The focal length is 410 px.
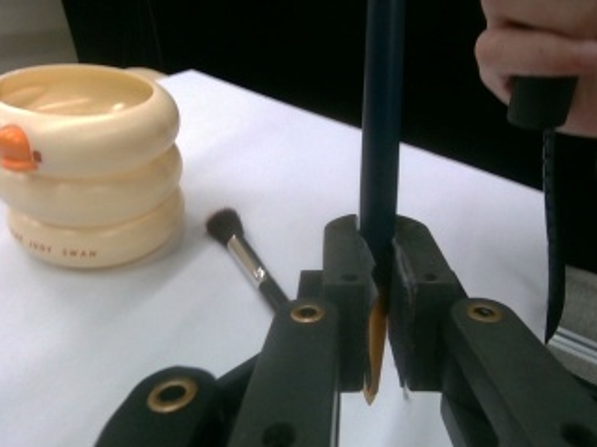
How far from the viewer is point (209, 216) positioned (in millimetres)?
319

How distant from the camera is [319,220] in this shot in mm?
330

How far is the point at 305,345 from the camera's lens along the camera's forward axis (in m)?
0.064

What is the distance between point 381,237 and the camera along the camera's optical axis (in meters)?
0.103

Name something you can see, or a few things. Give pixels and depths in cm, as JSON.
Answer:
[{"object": "slim dark pencil", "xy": [381, 120], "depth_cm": 9.3}]

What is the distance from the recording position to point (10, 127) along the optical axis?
0.202 m

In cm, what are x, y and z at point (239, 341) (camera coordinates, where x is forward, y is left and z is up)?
(23.0, 3.2, -6.6)

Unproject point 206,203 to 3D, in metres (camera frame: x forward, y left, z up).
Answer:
(0.332, 0.073, 0.016)

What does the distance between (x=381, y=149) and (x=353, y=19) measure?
3.137ft

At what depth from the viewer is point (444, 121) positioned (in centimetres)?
88.3

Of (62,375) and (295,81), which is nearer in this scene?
(62,375)

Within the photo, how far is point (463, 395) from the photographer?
6.9cm

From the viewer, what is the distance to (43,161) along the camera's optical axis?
20.7cm

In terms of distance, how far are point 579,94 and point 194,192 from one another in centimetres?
27.4

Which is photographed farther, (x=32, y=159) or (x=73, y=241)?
(x=73, y=241)

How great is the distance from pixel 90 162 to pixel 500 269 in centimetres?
28.7

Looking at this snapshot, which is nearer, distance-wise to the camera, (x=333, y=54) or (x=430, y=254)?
(x=430, y=254)

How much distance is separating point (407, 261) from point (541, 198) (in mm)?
397
